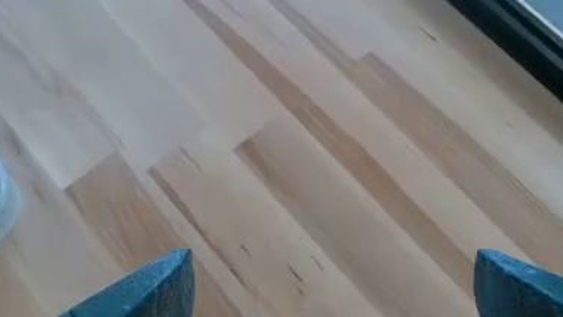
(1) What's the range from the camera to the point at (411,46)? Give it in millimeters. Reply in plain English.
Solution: The point at (411,46) has a depth from the camera of 323 millimeters.
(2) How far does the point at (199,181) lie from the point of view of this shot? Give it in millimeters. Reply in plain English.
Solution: The z-distance from the camera to the point at (199,181) is 284 millimeters.
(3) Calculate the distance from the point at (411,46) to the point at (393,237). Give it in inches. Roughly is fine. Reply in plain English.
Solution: Straight-line distance, the point at (411,46) to the point at (393,237): 5 inches.
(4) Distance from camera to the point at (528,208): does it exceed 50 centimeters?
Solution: no
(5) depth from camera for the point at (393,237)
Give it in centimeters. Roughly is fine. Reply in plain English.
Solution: The estimated depth of the point at (393,237) from the camera is 27 centimeters.
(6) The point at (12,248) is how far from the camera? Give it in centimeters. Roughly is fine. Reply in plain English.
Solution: The estimated depth of the point at (12,248) from the camera is 27 centimeters.
